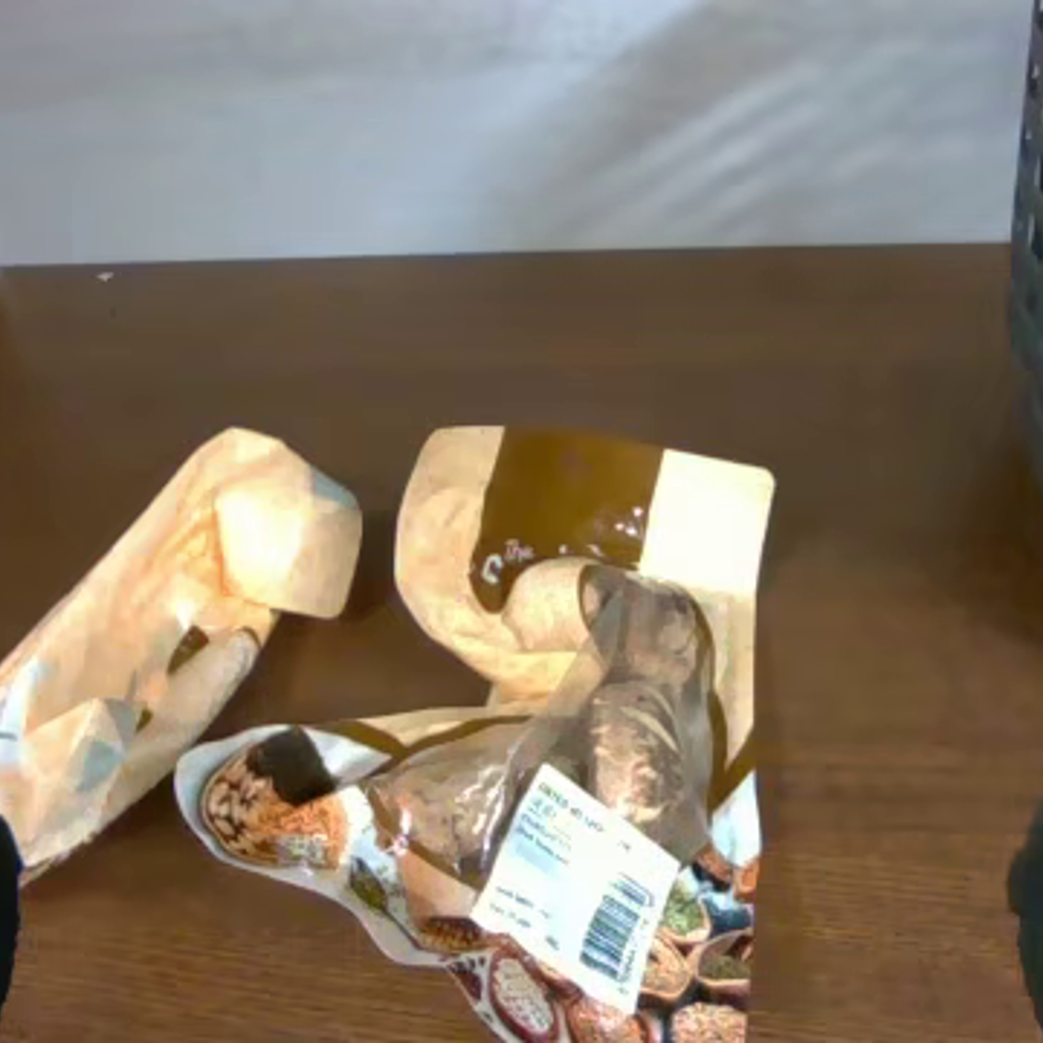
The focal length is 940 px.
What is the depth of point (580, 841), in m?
0.23
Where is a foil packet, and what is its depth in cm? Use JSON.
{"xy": [105, 722], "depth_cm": 24.7}
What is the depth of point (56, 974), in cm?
25.3
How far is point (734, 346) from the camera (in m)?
0.49
